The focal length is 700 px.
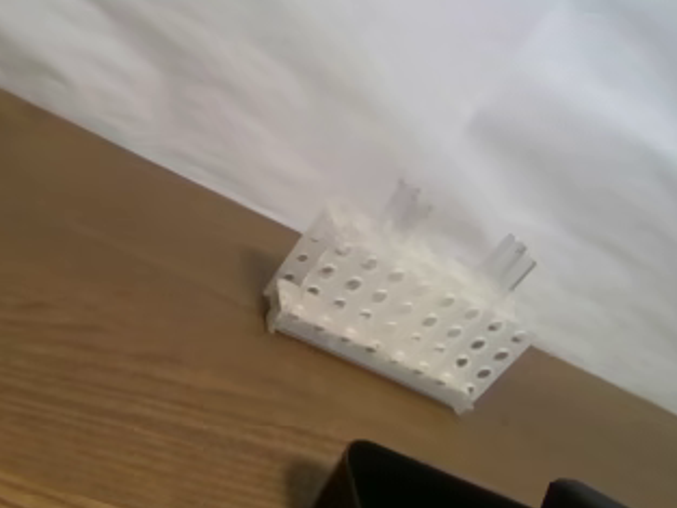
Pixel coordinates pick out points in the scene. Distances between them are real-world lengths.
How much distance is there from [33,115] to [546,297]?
54.5cm

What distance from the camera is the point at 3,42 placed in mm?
551

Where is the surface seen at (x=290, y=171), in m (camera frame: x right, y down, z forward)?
(-0.046, -0.077, 0.662)

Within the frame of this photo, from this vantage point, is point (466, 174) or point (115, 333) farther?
point (466, 174)

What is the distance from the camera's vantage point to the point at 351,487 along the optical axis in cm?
33.9

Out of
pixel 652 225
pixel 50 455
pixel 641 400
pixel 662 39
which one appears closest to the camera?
pixel 50 455

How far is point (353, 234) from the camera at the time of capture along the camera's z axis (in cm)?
49.9

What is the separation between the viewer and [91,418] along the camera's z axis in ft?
1.10

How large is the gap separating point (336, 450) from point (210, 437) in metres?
0.10

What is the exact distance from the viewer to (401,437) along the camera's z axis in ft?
1.66

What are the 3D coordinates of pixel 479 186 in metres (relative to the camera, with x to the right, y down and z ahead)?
(0.127, -0.063, 0.704)

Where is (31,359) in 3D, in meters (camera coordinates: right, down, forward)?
(-0.158, 0.055, 0.340)

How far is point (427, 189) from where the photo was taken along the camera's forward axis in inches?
27.37

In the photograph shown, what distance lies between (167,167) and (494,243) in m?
0.33

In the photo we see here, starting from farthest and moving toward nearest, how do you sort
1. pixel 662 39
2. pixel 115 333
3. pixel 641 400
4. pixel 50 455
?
1. pixel 641 400
2. pixel 662 39
3. pixel 115 333
4. pixel 50 455

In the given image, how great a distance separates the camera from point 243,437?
0.40 metres

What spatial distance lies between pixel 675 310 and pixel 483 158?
0.968ft

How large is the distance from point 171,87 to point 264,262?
17.4cm

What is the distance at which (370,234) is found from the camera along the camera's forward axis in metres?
0.51

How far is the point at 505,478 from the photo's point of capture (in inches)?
21.40

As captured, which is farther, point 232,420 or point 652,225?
point 652,225

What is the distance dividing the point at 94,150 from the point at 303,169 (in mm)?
195

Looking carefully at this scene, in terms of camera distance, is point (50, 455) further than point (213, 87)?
No
